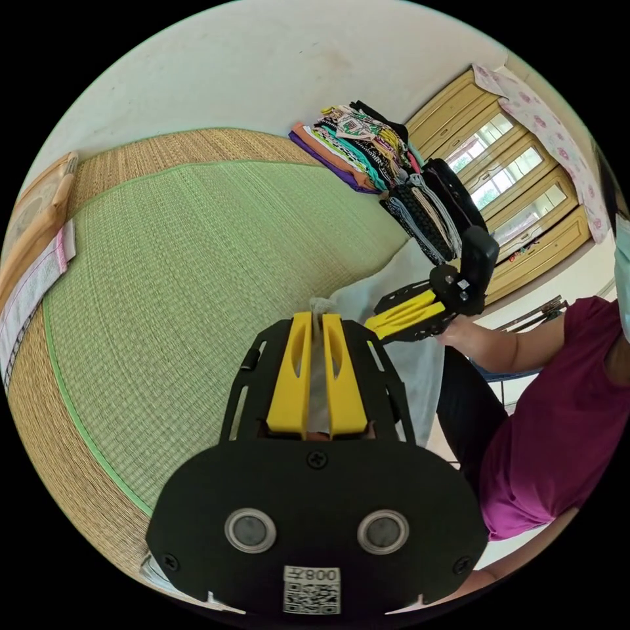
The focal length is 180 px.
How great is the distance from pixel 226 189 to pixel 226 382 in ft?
1.423

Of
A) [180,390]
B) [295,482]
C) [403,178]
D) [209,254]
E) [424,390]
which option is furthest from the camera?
[403,178]

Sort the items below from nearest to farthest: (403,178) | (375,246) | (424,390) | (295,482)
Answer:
(295,482)
(424,390)
(375,246)
(403,178)

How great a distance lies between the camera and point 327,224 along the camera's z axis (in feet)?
1.661

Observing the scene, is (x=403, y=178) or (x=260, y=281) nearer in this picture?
(x=260, y=281)

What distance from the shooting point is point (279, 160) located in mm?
544

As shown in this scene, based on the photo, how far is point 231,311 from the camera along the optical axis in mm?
262

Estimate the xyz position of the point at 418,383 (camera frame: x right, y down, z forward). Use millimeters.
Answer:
(239, 148, 386)

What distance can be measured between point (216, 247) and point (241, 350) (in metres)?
0.194

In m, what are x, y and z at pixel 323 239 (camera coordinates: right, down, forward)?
(0.017, -0.215, 0.462)

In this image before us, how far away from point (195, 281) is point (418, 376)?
1.636 feet

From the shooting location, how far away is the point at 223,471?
1.64 inches

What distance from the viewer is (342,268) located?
17.83 inches

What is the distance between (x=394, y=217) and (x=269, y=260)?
911mm

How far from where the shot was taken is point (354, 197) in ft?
2.383

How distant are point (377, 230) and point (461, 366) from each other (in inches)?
23.95

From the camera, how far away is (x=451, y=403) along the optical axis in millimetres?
477

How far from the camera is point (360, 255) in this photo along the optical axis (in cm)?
52.5

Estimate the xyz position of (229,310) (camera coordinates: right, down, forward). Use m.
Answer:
(-0.134, -0.016, 0.261)

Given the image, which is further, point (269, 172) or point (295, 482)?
point (269, 172)

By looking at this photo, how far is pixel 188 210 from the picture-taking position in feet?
0.913

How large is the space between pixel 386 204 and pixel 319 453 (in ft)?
3.810

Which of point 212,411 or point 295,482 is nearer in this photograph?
point 295,482
